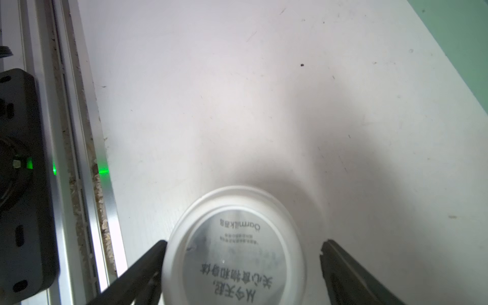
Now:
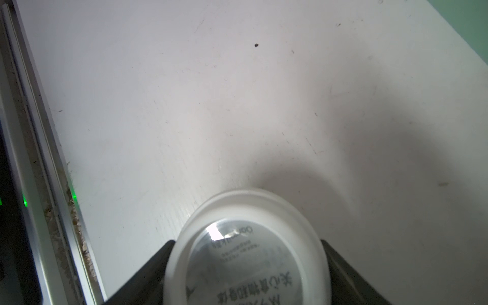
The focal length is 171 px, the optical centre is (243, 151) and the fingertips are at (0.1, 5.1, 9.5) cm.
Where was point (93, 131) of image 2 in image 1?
[135, 112]
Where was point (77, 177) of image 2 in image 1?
[113, 154]
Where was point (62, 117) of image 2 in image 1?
[106, 93]
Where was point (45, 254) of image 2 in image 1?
[66, 227]
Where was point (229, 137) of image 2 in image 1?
[269, 143]
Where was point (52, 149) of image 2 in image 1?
[84, 121]
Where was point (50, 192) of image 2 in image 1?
[76, 164]
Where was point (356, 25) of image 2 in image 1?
[389, 67]
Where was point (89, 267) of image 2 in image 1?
[107, 247]
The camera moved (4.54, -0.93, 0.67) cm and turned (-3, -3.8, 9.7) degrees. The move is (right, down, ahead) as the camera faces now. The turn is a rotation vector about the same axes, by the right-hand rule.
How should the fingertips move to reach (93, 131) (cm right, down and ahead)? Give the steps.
In image 1: (135, 112)
Lens distortion: small
Without the rotation = (135, 112) rotated by (3, 3.8, -9.7) degrees = (144, 122)
Shift in x = 144 - 93 = 51 px
Pixels from centre = 144 - 243 = -99 px
Depth = (focal length · move right - pixels from centre · move ahead) / shift = (171 · 4.54 - (-99) · 0.67) / 51 = (776.34 - (-66.33)) / 51 = 842.67 / 51 = 16.5 cm
Right of the camera = (x - centre x) · depth / focal length = (93 - 243) · 16.5 / 171 = -14.5 cm
Down from the camera = (y - centre y) · depth / focal length = (131 - 151) · 16.5 / 171 = -1.9 cm
From the fingertips = (right, down, depth) - fingertips = (-14.5, -1.9, 16.5) - (0.1, 5.1, 9.5) = (-14.6, -7.0, 7.0) cm
Would the fingertips close on that exact spot? no
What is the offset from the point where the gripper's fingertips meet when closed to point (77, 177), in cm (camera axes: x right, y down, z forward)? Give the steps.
In image 1: (113, 154)
Lens distortion: small
Without the rotation = (113, 154) rotated by (3, 3.8, -9.7) degrees = (132, 165)
Shift in x = 132 - 77 = 55 px
Pixels from centre = 132 - 243 = -111 px
Depth = (focal length · move right - pixels from centre · move ahead) / shift = (171 · 4.54 - (-111) · 0.67) / 55 = (776.34 - (-74.37)) / 55 = 850.71 / 55 = 15.5 cm
Right of the camera ≈ -15.1 cm
Down from the camera ≈ 2.2 cm
From the fingertips = (right, down, depth) - fingertips = (-15.1, 2.2, 15.5) - (0.1, 5.1, 9.5) = (-15.2, -2.9, 6.0) cm
Would the fingertips close on that exact spot? no
